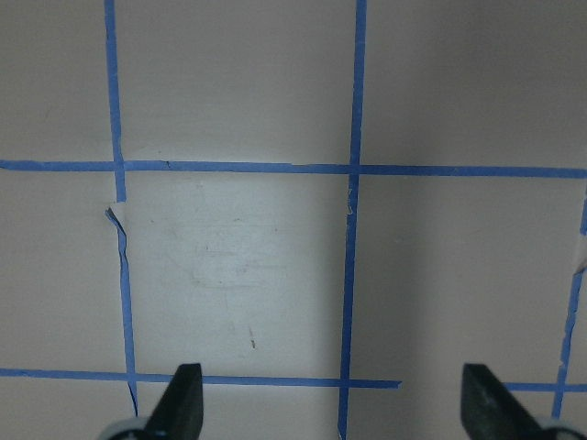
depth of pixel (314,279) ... 45.7 cm
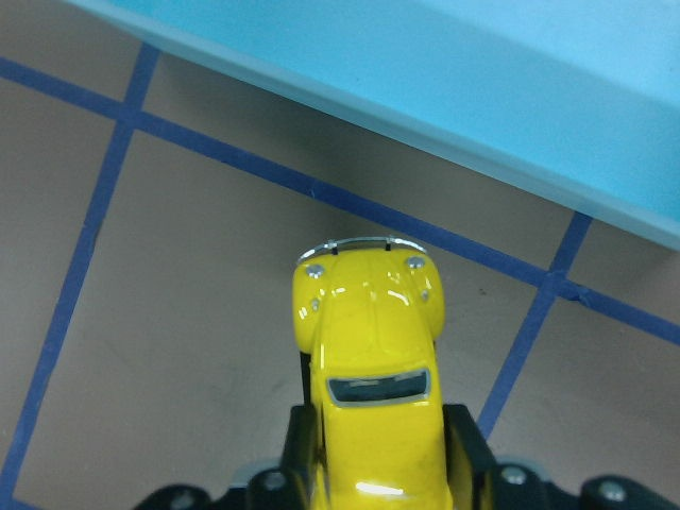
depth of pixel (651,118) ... 25.0 cm
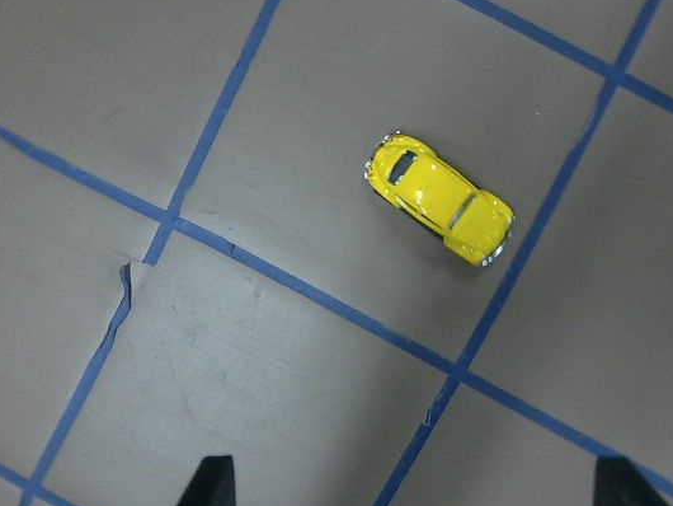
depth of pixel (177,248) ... 44.3 cm
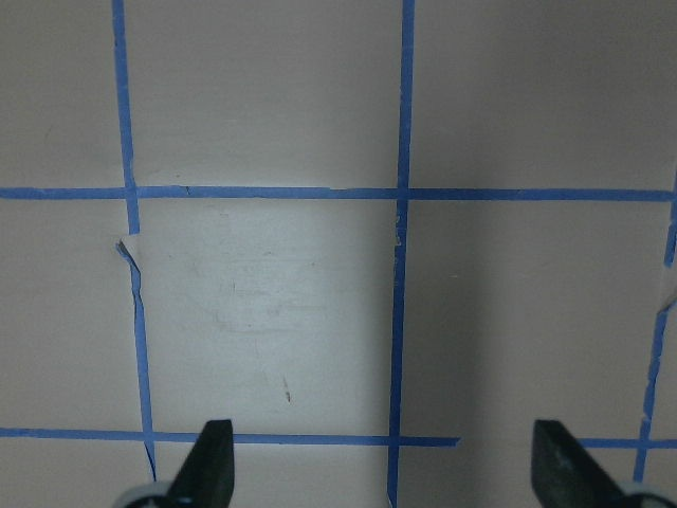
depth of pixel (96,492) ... 49.7 cm
